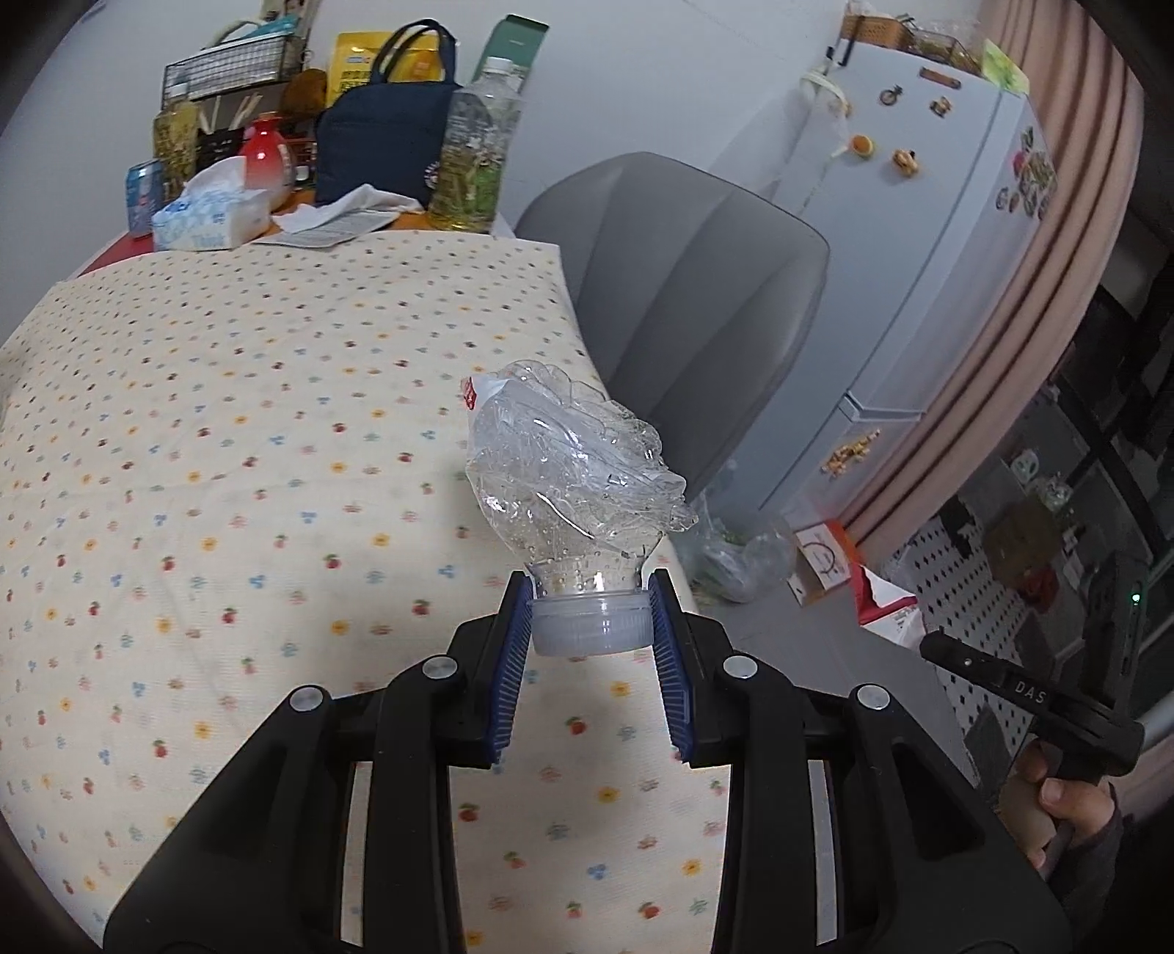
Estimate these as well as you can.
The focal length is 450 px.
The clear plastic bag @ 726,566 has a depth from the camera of 1002 mm.
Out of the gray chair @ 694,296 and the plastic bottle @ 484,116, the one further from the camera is the gray chair.
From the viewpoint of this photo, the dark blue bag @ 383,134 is 415 mm away.
